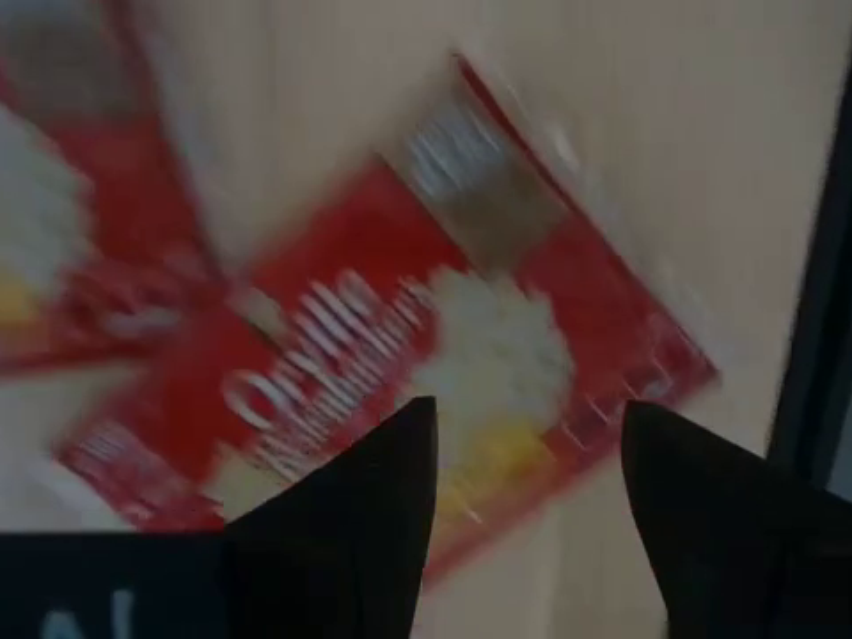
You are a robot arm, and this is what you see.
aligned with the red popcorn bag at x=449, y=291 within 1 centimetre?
no
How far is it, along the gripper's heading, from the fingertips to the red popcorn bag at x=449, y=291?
0.044 metres
